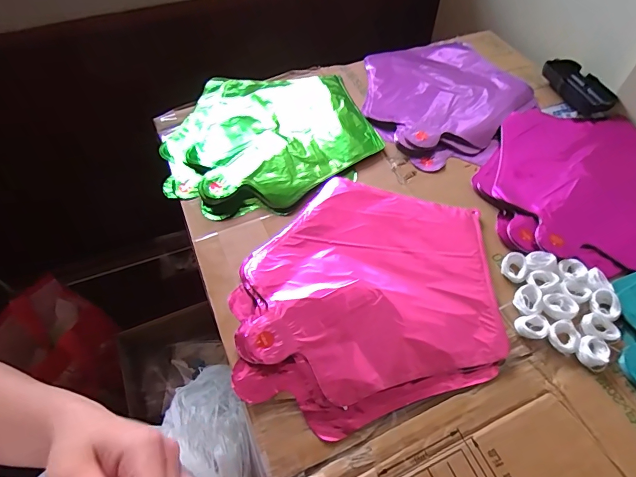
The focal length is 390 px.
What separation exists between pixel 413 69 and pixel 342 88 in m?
0.121

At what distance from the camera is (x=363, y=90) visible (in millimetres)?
573

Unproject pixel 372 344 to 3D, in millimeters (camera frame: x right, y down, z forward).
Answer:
(48, 92, 343)

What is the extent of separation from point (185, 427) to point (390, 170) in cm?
38.0

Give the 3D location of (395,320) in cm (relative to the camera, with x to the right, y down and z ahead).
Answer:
(7.0, 7.3, 35.4)

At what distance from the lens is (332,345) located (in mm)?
342

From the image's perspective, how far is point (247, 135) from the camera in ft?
1.680

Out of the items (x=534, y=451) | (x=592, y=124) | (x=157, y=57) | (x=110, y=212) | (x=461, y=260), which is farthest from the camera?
(x=110, y=212)

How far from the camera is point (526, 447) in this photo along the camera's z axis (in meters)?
0.306

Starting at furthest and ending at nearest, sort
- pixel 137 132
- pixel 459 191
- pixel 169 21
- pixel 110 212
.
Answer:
pixel 110 212 → pixel 137 132 → pixel 169 21 → pixel 459 191

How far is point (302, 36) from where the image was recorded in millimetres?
1058

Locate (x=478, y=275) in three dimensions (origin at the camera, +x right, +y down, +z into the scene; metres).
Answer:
(0.156, 0.036, 0.383)

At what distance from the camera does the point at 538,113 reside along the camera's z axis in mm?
549

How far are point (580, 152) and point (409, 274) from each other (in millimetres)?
293

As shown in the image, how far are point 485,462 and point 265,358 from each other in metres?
0.190

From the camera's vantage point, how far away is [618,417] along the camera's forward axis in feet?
1.044

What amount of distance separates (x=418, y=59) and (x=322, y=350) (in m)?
0.488

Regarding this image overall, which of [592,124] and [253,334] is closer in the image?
[253,334]

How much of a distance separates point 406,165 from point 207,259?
26.0 centimetres

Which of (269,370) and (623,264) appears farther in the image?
(623,264)

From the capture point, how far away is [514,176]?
463mm

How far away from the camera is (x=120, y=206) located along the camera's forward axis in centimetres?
124.7

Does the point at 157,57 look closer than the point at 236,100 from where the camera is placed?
No
